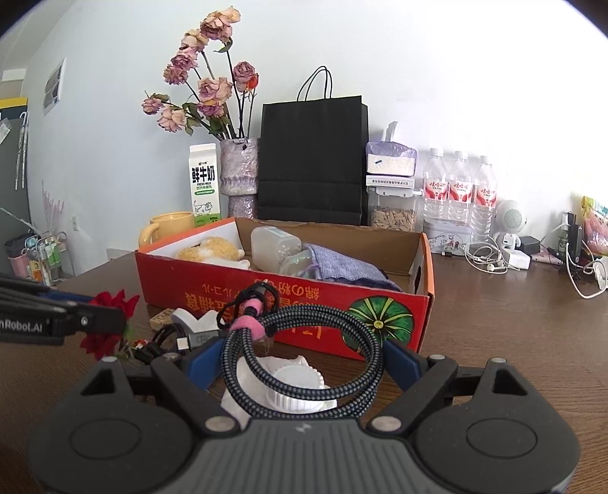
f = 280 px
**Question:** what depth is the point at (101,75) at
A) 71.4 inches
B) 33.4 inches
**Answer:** B)

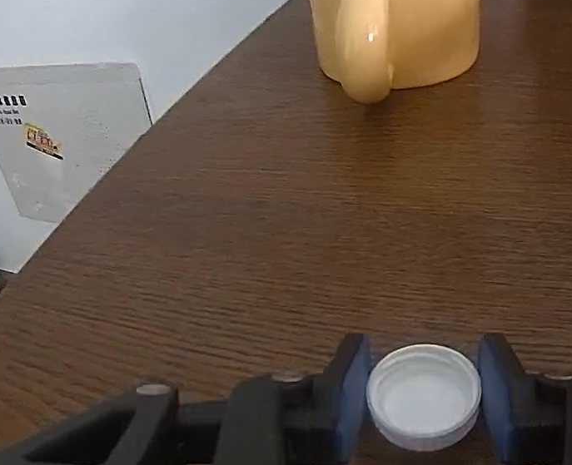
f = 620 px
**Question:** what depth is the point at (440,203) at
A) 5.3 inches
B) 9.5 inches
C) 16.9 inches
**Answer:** B)

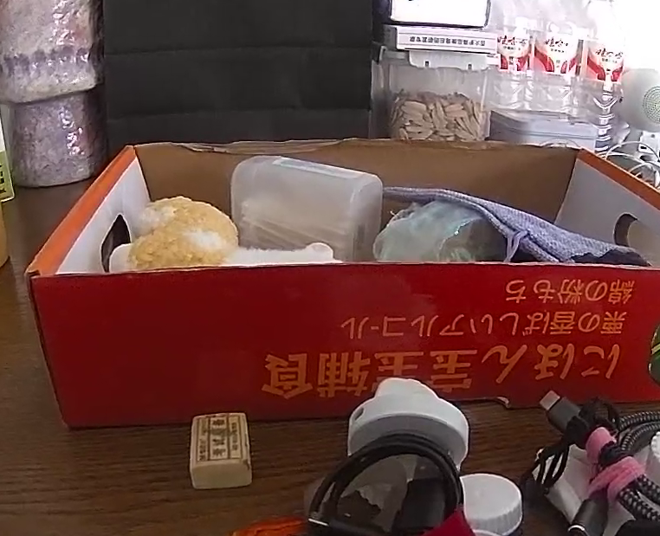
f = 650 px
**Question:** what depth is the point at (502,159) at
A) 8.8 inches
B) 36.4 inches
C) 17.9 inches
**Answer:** C)

